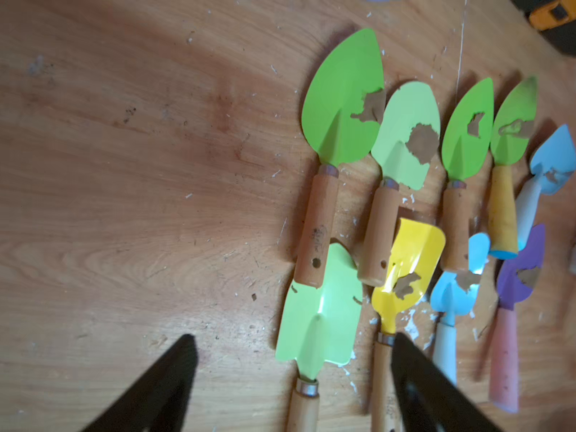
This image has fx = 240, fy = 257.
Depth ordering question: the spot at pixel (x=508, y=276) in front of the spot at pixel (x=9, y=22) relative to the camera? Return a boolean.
false
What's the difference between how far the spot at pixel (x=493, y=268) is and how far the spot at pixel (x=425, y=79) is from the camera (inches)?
2 inches
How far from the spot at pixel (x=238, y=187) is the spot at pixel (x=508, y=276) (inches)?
14 inches
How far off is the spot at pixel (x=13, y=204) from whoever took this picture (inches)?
5 inches
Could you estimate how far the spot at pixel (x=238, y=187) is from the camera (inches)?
7 inches
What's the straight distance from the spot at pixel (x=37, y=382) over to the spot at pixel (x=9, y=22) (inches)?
8 inches
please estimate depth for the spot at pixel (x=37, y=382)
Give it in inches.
6 inches
